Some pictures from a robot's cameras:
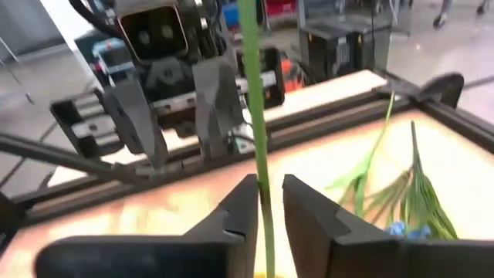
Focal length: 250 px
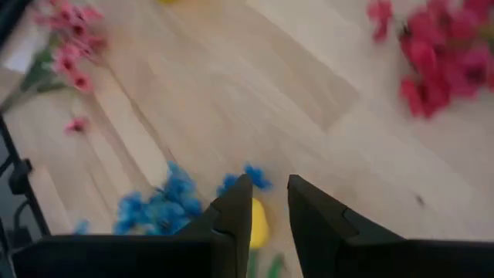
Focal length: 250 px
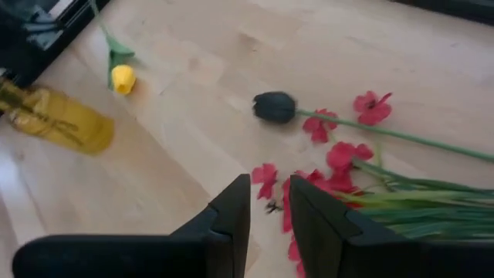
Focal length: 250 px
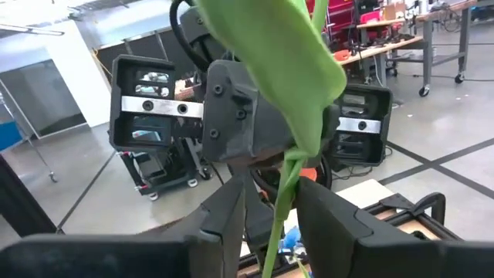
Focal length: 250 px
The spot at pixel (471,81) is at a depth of 319.4 cm.
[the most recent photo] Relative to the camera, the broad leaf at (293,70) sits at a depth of 6.8 cm.
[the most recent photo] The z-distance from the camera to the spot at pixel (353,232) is 6.0 cm.
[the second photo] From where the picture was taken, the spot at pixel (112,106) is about 34.8 cm away.
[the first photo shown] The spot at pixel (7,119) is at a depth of 318.2 cm.
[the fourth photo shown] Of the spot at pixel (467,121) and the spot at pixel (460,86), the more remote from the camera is the spot at pixel (460,86).
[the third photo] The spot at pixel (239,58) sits 33.1 cm from the camera.
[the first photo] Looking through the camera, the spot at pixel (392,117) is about 43.5 cm away.
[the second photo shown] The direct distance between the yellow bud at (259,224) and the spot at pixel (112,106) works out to 26.7 cm.
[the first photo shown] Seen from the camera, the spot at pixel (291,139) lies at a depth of 42.5 cm.
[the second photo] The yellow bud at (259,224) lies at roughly 22.2 cm from the camera.
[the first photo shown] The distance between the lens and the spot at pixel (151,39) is 19.0 cm.
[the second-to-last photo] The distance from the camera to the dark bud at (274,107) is 25.3 cm.
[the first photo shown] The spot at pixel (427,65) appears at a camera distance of 224.1 cm.
